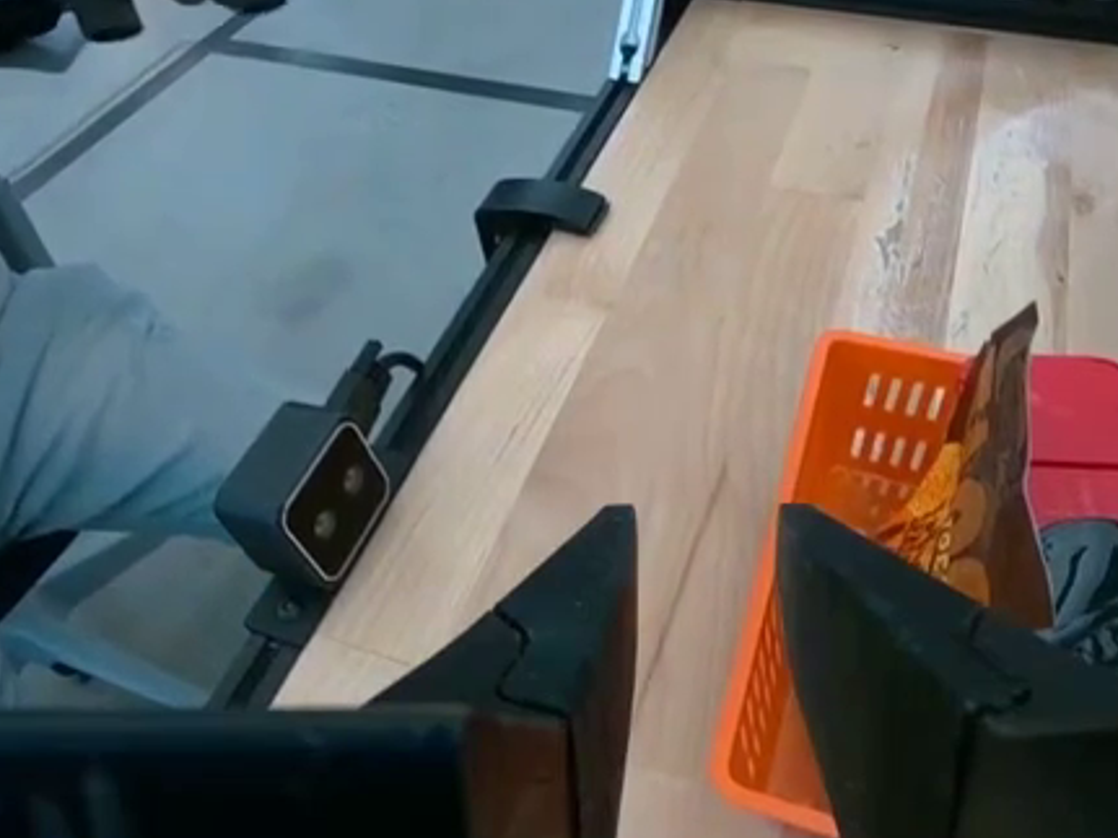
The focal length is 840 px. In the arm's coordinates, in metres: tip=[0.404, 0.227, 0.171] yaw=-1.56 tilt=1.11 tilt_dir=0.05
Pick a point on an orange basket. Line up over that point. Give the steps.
Orange basket: pixel (880, 398)
Spot straight below the gripper: (710, 800)
Error right in the picture: about 0.064 m
Error up in the picture: about 0.125 m
Picture right, in the arm's axes = (cos(yaw), sin(yaw)) = (cos(-1.56), sin(-1.56)) = (0.011, -1.000)
Picture up, in the arm's axes = (-sin(yaw), cos(yaw)) = (1.000, 0.011)
Move = error right * picture right + error up * picture up = 0.064 * (0.011, -1.000) + 0.125 * (1.000, 0.011) = (0.126, -0.063) m
Goal = tip + move = (0.404, 0.227) + (0.126, -0.063) = (0.530, 0.164) m
Distance to move = sqrt(0.126^2 + (-0.063)^2) = 0.141 m
Lined up before moving (within 0.02 m)? 0.141 >= 0.02, so no
